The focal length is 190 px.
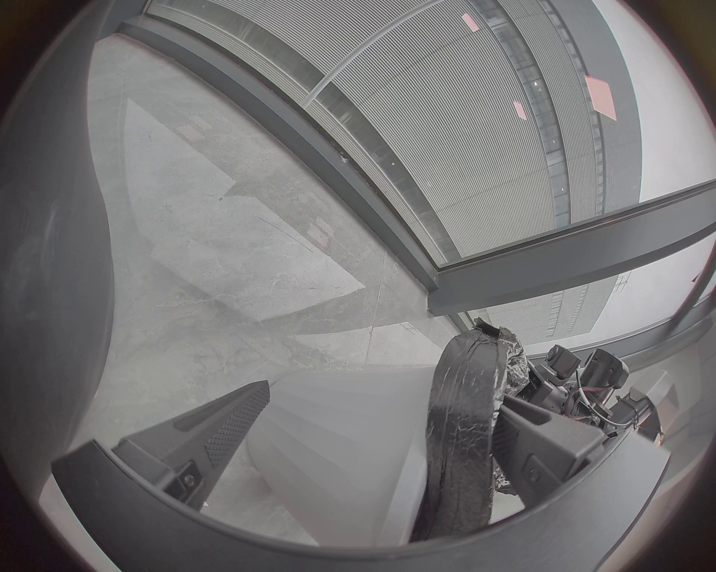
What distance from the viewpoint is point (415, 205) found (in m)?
0.51

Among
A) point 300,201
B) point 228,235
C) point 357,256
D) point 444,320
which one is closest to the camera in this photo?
point 228,235

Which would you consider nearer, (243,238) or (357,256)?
(243,238)

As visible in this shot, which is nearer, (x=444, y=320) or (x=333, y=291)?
(x=333, y=291)

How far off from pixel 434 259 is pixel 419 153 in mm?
377

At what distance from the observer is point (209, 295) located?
20.4 cm

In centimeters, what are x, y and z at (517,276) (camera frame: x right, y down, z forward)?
(47.4, -3.2, 47.2)

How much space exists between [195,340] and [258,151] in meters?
0.34

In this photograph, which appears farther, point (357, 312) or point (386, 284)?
point (386, 284)

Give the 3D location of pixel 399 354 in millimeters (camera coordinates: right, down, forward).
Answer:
(108, 173, 476)

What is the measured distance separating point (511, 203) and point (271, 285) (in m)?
0.60

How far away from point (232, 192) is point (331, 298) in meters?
0.25

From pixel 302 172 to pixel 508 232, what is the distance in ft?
1.97

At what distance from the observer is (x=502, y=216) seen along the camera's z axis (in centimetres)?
45.2

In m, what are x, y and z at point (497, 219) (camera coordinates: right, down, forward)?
(0.404, -0.197, 0.466)

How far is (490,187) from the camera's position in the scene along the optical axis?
39.9 cm

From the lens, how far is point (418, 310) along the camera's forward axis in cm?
60.7

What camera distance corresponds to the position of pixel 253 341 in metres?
0.24

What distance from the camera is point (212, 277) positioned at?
21.1cm

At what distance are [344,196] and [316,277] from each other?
227 millimetres

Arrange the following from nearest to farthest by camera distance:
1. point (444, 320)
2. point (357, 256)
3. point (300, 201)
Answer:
1. point (300, 201)
2. point (357, 256)
3. point (444, 320)

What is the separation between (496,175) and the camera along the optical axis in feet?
1.20

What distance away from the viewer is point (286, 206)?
1.059ft
